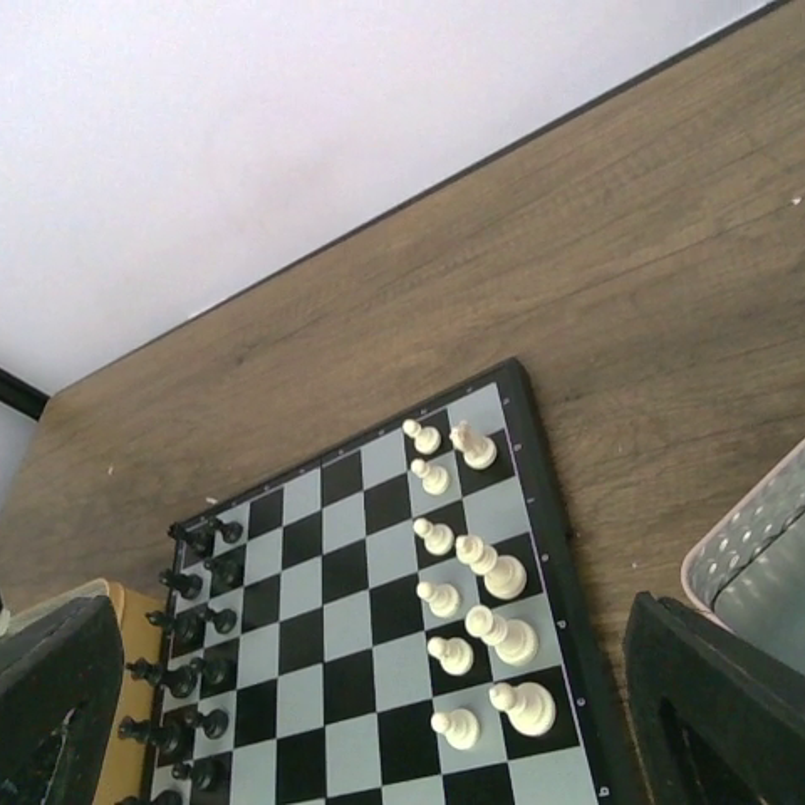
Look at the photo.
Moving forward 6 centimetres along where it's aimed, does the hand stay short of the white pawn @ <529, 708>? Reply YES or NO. YES
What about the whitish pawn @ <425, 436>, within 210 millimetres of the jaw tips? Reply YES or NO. NO
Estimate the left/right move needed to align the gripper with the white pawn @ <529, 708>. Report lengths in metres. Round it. That's 0.06 metres to the right.
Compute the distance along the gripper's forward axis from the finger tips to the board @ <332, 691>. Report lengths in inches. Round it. That'd be 7 inches.
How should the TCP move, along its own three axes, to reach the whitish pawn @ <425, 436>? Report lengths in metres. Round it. Move 0.03 metres to the right, 0.11 metres down and 0.26 metres forward.
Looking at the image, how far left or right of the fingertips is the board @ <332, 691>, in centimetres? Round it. I'd say 2 centimetres to the left.
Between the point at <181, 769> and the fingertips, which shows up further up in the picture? The fingertips are further up in the picture.
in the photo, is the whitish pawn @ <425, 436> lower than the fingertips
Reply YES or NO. NO.
